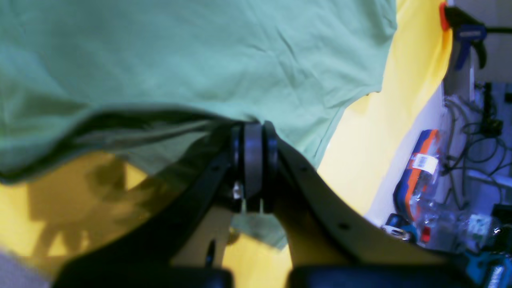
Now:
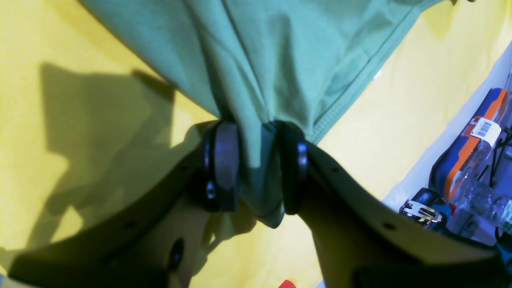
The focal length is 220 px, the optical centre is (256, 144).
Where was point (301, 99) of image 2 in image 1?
hidden
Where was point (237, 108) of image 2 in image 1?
moved
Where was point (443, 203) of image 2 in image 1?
[408, 223]
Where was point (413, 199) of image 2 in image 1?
[386, 224]
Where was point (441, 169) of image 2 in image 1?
[399, 196]
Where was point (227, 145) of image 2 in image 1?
moved
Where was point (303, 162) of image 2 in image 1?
on the gripper
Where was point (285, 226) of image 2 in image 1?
hidden
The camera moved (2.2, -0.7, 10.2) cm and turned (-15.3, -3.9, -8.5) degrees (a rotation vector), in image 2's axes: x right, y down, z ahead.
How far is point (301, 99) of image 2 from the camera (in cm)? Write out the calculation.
In image 1: hidden, so can't triangulate
Depth by eye ~ 11.4 cm
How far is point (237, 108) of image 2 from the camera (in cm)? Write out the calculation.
In image 1: it moved, so can't triangulate
Depth by eye ~ 9.7 cm
